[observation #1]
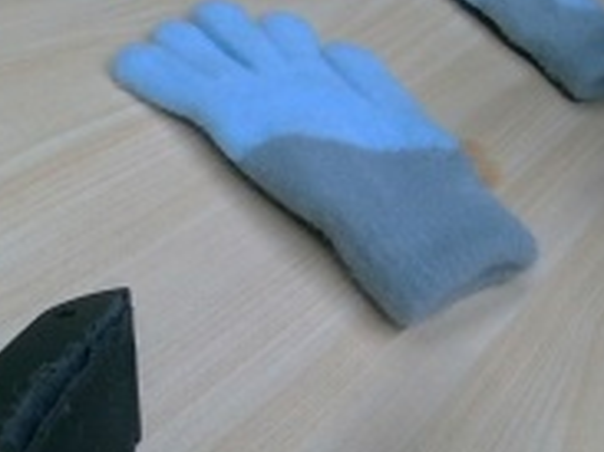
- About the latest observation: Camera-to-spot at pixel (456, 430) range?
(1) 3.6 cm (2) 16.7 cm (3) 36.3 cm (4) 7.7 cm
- (2)
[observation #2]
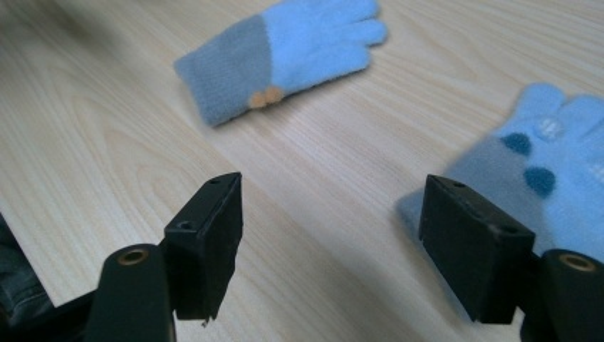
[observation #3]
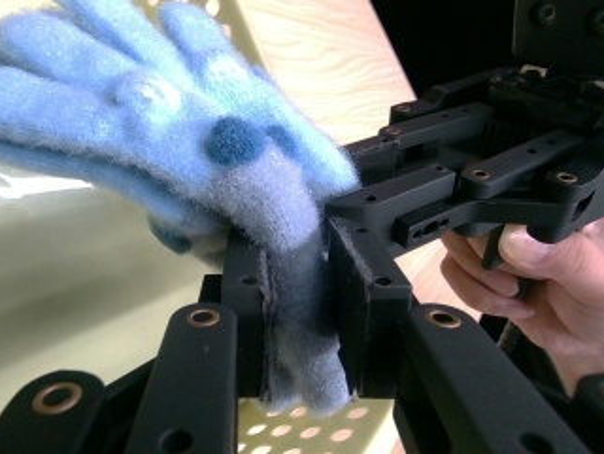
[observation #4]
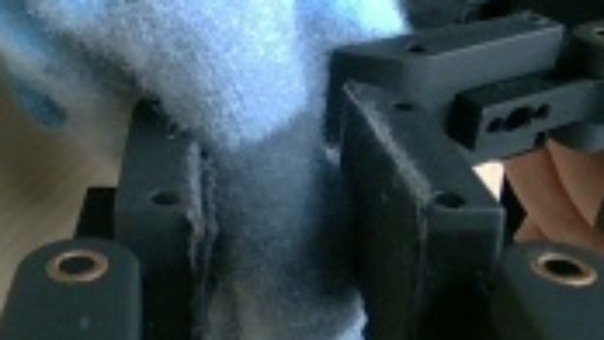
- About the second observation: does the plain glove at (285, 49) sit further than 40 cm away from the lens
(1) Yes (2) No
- (2)
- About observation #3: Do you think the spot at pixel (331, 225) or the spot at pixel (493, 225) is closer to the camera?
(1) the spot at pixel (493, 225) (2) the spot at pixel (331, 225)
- (2)
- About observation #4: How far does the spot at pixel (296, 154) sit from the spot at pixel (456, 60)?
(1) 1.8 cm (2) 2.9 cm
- (2)
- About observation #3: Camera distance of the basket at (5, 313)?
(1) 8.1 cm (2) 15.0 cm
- (2)
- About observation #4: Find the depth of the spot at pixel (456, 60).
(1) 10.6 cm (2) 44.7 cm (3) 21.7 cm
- (1)
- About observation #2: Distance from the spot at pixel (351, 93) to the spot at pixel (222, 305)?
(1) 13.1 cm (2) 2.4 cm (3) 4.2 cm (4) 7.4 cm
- (1)
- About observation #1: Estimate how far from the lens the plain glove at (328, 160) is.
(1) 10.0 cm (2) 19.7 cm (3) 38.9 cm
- (2)
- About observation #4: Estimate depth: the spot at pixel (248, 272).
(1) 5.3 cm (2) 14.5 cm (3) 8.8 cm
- (3)
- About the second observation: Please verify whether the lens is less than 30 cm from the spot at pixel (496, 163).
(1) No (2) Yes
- (2)
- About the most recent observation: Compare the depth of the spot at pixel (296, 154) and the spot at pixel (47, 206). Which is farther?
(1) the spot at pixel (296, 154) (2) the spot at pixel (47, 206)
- (2)
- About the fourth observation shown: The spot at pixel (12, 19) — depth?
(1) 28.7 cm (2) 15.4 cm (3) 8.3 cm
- (3)
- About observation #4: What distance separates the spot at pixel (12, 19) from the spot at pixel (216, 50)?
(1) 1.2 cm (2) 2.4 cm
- (2)
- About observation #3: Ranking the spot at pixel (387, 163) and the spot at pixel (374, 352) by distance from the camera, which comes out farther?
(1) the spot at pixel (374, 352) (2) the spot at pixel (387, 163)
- (2)
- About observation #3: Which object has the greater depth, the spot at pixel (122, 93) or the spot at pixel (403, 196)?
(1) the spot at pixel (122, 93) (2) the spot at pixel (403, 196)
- (2)
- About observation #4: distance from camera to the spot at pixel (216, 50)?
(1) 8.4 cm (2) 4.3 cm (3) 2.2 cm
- (1)
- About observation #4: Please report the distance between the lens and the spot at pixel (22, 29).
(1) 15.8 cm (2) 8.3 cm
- (2)
